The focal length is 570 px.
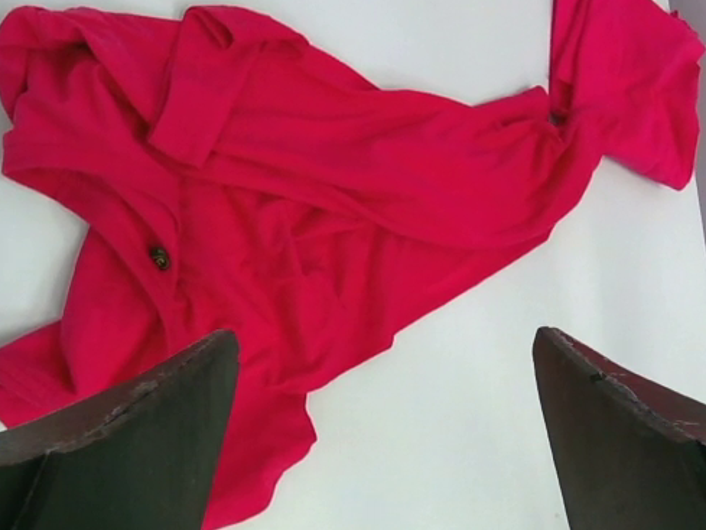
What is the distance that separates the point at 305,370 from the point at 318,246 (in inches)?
3.84

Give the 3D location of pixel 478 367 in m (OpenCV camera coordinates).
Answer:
(0.119, 0.097, 0.528)

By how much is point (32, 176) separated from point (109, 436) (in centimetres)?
33.2

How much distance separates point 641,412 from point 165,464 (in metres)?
0.082

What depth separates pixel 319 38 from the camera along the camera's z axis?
0.475 metres

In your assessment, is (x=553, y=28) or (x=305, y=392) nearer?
(x=305, y=392)

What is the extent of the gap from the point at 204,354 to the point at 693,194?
0.769 meters

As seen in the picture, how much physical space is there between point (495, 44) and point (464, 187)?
17.2cm

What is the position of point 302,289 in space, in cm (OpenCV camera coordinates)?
(-3.8, 1.9, 42.9)

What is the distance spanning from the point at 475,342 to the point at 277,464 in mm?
220

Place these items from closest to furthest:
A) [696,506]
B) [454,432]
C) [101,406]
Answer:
[696,506] < [101,406] < [454,432]

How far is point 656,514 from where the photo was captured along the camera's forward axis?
7.9 centimetres

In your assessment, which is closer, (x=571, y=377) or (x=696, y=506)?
(x=696, y=506)

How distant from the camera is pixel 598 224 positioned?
0.620 metres

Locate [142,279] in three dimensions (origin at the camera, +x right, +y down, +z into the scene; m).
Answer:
(-0.135, 0.009, 0.372)

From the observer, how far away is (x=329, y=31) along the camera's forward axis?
1.574 ft

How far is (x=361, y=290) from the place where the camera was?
46.7cm

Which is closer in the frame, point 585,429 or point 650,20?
point 585,429

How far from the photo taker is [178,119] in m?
0.384

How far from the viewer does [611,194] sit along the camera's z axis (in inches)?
24.97

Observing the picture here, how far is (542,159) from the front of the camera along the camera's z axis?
1.820ft

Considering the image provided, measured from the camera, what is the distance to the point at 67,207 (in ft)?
1.218

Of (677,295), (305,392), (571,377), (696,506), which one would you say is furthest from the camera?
(677,295)
